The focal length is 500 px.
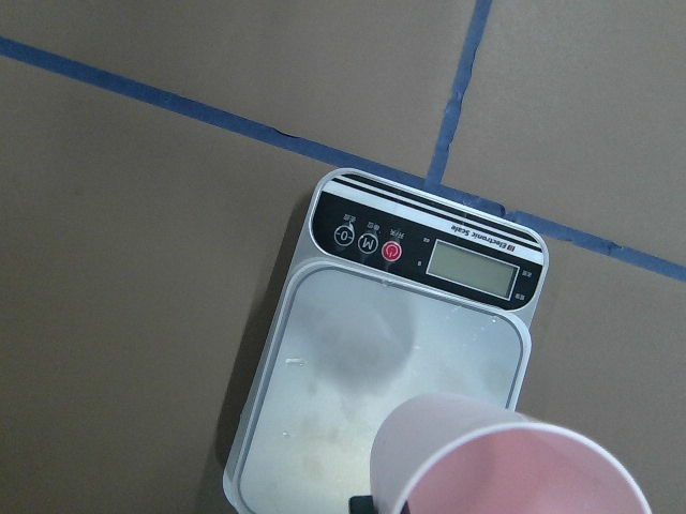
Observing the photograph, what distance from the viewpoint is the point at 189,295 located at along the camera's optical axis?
11.48 inches

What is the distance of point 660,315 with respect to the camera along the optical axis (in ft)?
1.078

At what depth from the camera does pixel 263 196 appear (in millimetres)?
295

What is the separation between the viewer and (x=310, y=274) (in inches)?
10.76

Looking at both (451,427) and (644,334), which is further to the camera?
(644,334)

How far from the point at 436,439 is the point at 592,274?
19.4 cm

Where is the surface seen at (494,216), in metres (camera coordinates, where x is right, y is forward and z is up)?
(0.089, 0.295, 0.026)

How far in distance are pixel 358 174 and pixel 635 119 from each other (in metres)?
0.189

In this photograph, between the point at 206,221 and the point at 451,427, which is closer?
the point at 451,427

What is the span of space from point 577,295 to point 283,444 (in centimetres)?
20.5

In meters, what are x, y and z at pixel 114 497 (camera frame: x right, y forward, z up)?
(-0.134, 0.289, -0.138)

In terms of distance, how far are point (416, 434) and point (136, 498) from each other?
189 mm

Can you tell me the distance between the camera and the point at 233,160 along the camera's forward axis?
29.3 centimetres

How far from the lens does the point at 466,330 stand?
0.284 m

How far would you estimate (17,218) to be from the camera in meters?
0.280

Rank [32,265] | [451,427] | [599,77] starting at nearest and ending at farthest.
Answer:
1. [451,427]
2. [32,265]
3. [599,77]

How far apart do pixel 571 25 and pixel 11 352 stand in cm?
39.1

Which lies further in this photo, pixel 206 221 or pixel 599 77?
pixel 599 77

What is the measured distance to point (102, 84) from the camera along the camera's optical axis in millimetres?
282

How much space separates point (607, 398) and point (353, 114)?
0.246 m

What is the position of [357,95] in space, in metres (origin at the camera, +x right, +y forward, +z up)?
(0.008, 0.301, 0.099)

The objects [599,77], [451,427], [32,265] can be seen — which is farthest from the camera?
[599,77]

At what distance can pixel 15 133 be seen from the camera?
27.9cm
